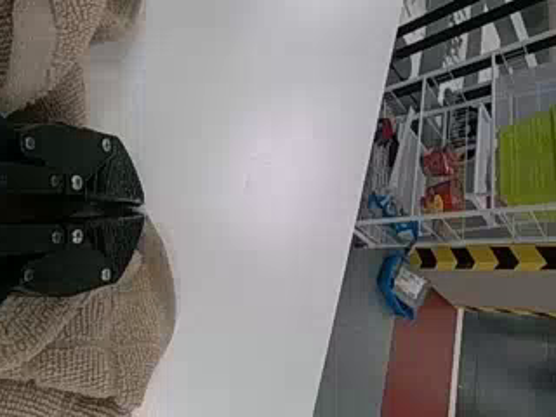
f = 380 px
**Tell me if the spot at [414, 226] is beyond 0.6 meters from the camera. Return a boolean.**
True

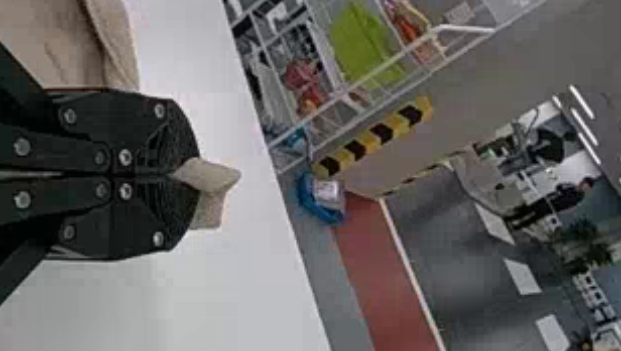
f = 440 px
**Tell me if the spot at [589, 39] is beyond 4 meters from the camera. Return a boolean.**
False

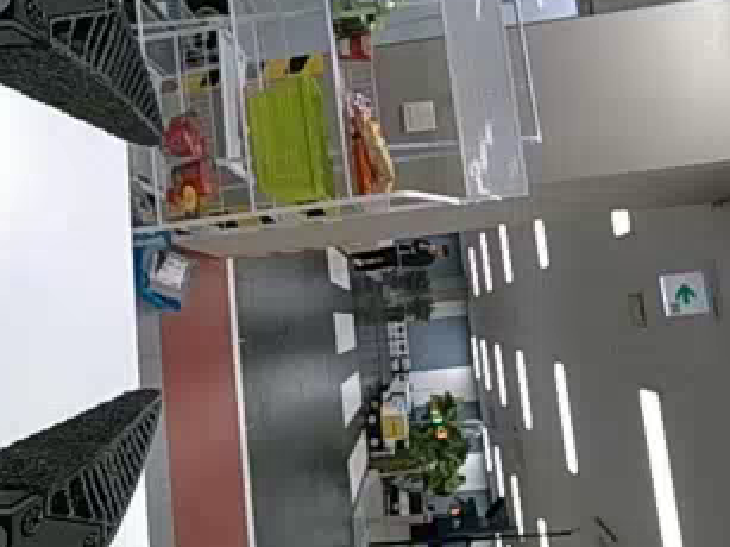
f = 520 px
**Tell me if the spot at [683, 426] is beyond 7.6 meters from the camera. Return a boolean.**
False

